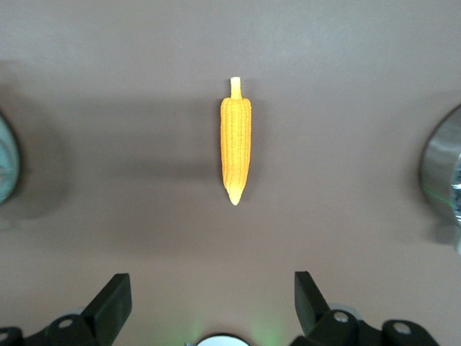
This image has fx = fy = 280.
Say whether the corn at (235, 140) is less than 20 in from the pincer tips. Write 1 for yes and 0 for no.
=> 1
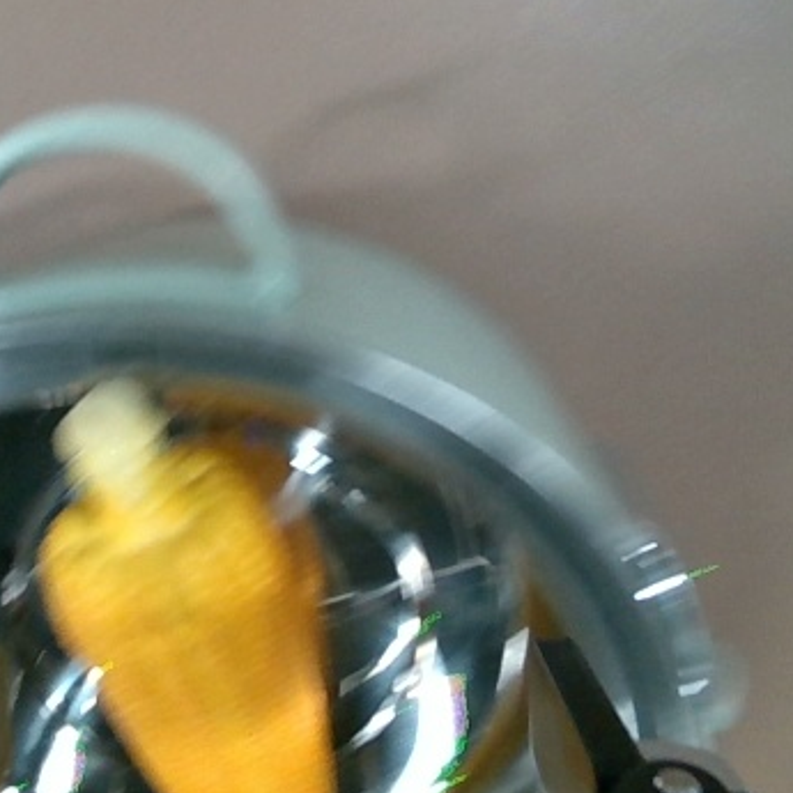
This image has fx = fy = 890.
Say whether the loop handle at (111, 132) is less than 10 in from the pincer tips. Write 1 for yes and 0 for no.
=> 1
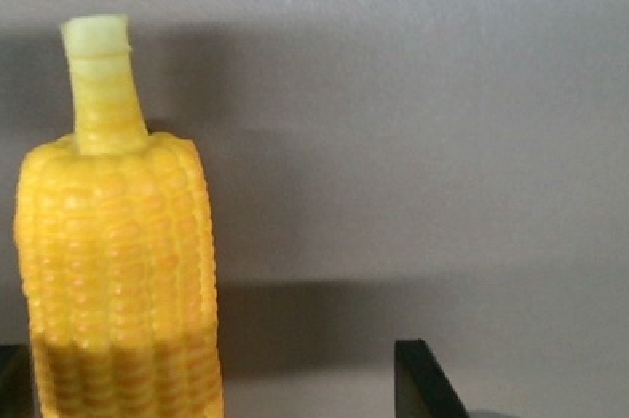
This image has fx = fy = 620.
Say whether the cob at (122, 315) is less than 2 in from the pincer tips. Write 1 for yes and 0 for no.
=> 1
